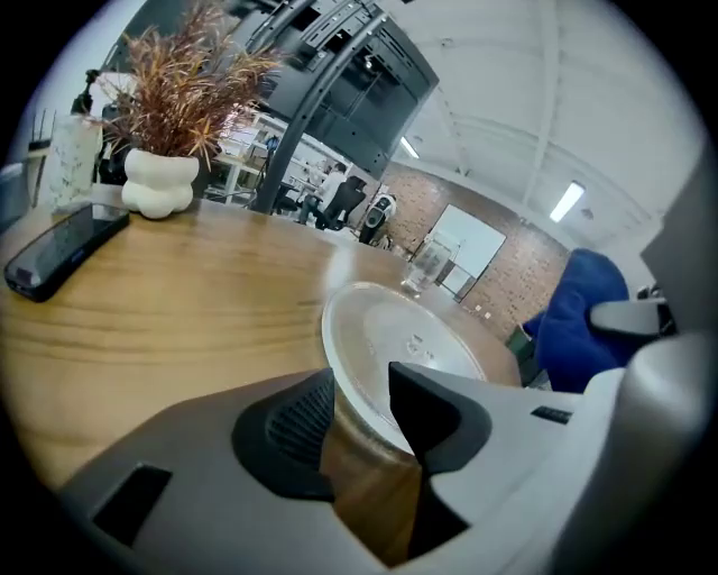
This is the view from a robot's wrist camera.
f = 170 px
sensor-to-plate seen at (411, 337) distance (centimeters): 21
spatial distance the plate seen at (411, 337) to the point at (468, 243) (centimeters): 307
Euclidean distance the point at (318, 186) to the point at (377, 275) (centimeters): 272
